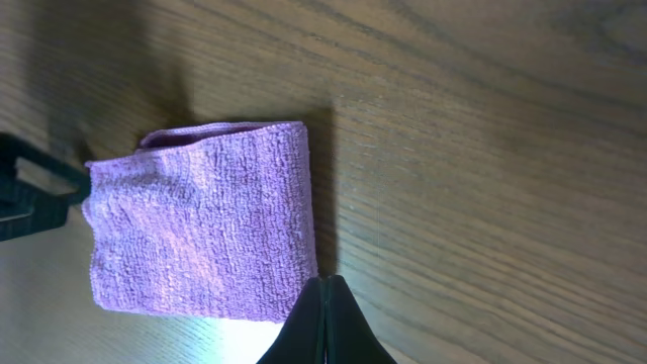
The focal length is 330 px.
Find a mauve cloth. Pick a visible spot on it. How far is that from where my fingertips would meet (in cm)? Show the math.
Where the fingertips would meet: at (319, 301), depth ≈ 9.5 cm
Mauve cloth: at (198, 203), depth ≈ 20.2 cm
Forward = object depth − fingertip depth = 20.2 − 9.5 = 10.7 cm
Right of the fingertips ≈ -7.5 cm
Down from the fingertips ≈ -2.1 cm
Distance = √(forward² + right² + down²) = √(10.7² + (-7.5)² + (-2.1)²) = 13.2 cm
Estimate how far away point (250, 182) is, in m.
0.190
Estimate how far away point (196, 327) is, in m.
0.248
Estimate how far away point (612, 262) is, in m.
0.173
